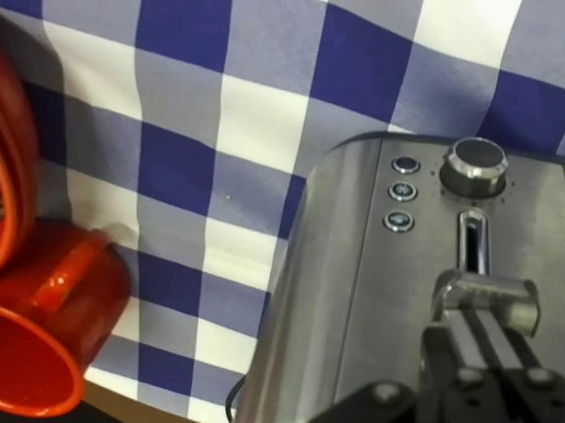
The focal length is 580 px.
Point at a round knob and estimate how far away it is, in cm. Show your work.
Location: (473, 169)
Edges: (444, 162), (505, 174)
Size in pixels = sqrt((505 - 444)**2 + (174 - 162)**2) = 62 px
Physical size ~ 2.4 cm
Distance = focal length * physical size / size in pixels = 580 * 2.4 / 62 = 22.5 cm
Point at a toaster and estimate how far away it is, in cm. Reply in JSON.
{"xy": [441, 219], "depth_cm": 21.8}
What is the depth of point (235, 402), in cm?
44.0
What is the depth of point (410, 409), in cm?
11.7
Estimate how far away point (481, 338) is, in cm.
15.1
